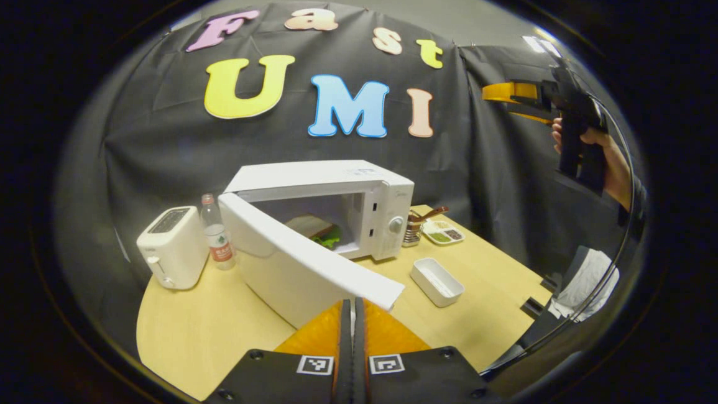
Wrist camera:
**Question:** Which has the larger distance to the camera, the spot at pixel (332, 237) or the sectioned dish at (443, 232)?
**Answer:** the sectioned dish at (443, 232)

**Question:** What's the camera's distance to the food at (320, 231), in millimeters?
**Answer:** approximately 562 mm

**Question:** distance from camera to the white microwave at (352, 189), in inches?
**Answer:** approximately 18.3 in

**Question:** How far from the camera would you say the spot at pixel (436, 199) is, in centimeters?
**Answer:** approximately 109.0 cm

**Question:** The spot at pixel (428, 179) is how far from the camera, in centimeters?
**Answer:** approximately 104.6 cm

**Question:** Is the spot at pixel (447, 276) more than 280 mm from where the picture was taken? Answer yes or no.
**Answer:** yes

